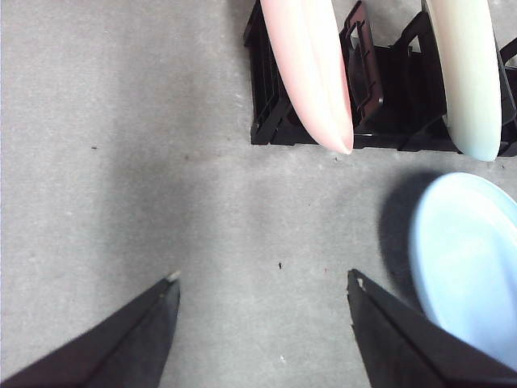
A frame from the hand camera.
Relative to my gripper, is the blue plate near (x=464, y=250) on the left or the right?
right

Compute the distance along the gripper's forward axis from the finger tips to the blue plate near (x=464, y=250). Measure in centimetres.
22.2 centimetres

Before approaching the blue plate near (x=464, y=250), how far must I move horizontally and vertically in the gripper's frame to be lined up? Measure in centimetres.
19.9 centimetres right, then 11.1 centimetres down

